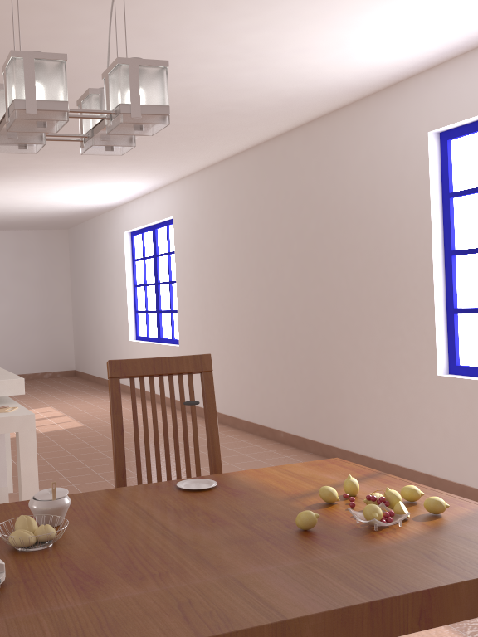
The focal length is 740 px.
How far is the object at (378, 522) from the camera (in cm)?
156.6
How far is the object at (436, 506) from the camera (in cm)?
162.1
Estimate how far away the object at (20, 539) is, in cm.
152.9
